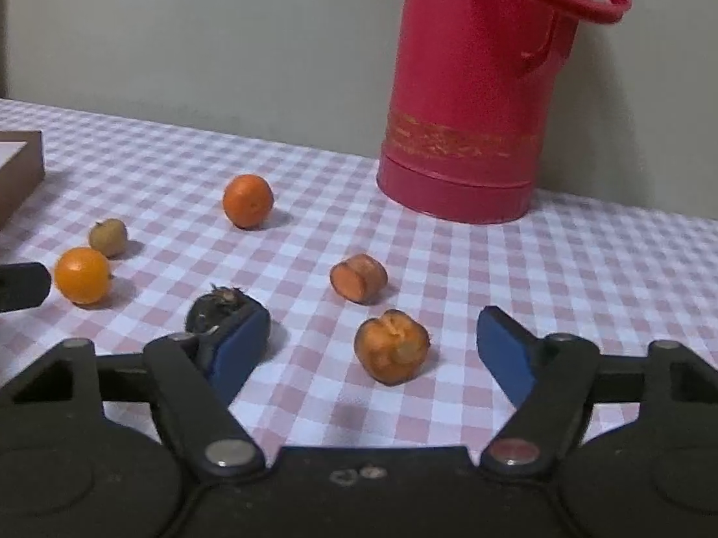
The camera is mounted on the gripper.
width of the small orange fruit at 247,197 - 3.8 centimetres
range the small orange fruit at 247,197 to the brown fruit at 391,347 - 17.0 centimetres
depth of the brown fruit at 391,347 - 21.6 centimetres
